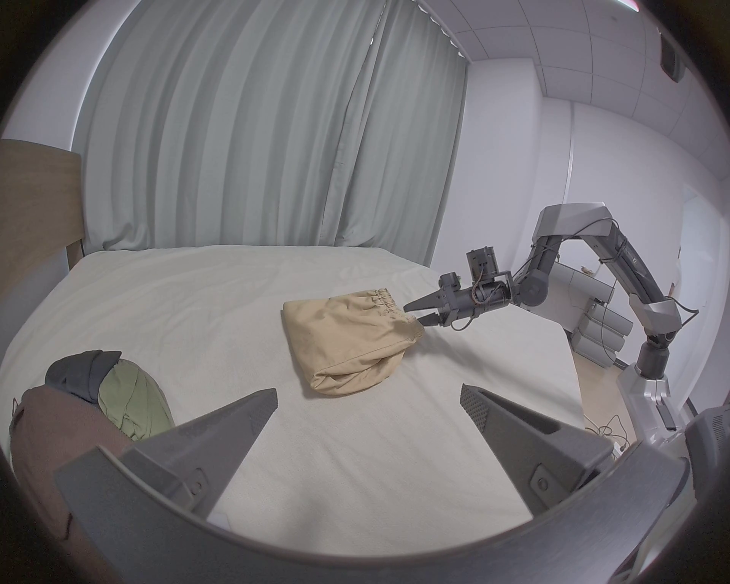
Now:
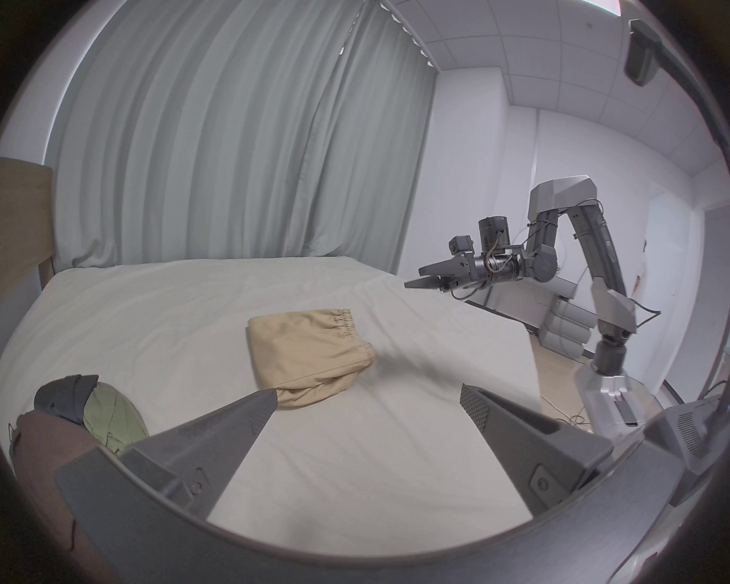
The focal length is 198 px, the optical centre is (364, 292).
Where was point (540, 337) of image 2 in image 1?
[573, 342]
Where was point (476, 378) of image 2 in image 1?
[519, 374]
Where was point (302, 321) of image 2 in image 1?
[339, 306]
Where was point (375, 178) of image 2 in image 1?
[409, 169]
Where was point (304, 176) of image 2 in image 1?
[339, 165]
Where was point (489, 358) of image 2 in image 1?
[530, 356]
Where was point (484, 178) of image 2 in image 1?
[521, 172]
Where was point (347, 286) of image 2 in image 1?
[383, 275]
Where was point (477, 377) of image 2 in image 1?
[520, 374]
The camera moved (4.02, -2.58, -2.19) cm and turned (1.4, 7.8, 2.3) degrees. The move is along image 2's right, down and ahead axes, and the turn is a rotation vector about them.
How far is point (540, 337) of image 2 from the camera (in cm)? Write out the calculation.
Same point in image 1: (573, 342)
Lens distortion: too large to triangulate
Depth by eye ~ 191.9 cm
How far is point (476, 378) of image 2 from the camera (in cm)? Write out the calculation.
Same point in image 1: (519, 374)
Lens distortion: too large to triangulate
Depth by eye ~ 43.8 cm
